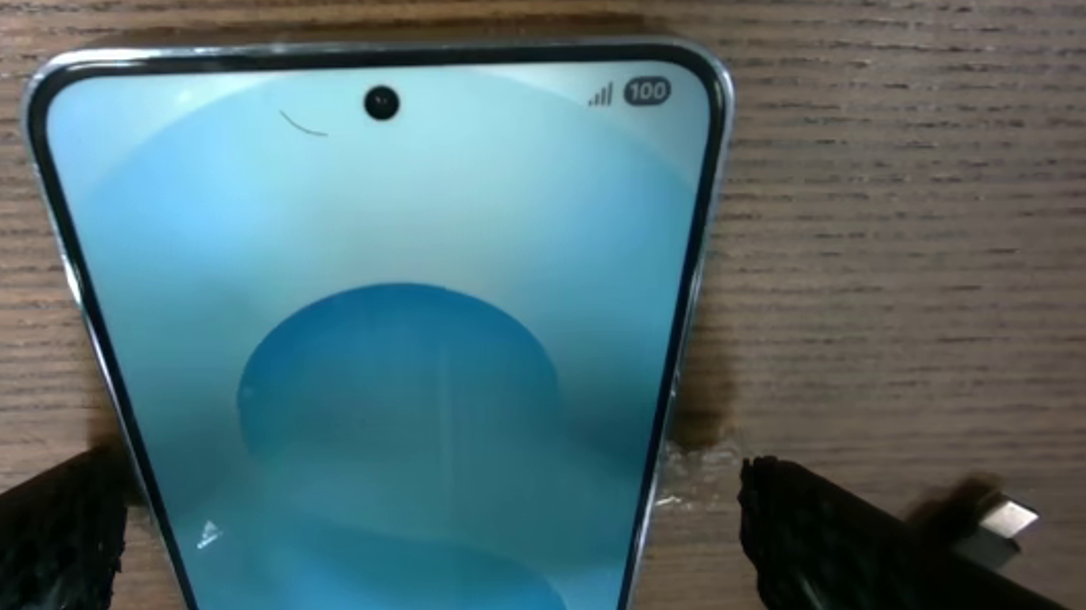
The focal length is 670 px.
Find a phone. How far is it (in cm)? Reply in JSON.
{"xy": [384, 224], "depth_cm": 7.3}
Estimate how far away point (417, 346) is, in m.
0.08
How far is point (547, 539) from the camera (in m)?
0.10
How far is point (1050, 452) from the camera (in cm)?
11.5
